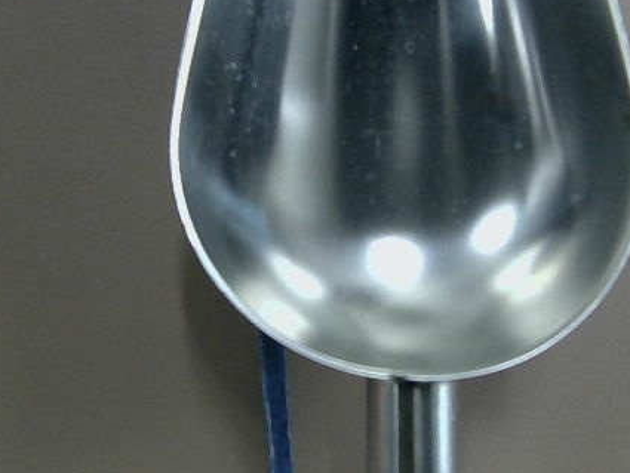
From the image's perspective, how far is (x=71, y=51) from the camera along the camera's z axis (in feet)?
0.589

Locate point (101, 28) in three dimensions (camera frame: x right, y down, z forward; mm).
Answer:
(-55, -54, 180)

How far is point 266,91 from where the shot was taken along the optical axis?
15.3 cm

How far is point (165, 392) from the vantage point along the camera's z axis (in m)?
0.183

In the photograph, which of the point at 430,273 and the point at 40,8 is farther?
the point at 40,8

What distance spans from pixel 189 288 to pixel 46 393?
0.150 feet

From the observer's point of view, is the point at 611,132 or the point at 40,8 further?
the point at 40,8

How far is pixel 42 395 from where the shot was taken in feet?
0.600

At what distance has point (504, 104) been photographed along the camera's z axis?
0.157 metres

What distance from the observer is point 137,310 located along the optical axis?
0.183 meters

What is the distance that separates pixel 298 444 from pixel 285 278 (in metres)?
0.062

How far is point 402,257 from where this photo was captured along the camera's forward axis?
0.148m

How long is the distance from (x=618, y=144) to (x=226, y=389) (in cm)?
11.6

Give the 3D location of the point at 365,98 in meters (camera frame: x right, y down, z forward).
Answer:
(0.012, -0.032, 0.157)

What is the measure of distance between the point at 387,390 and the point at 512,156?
0.061m

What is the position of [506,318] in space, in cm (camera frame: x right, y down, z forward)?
(4.1, 1.7, 14.4)

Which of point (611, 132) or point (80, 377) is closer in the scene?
point (611, 132)

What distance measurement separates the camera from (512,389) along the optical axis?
0.185 metres

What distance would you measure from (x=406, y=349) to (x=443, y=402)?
3.7cm

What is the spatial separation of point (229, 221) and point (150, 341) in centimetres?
5.6

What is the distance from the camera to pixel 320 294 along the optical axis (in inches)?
5.65
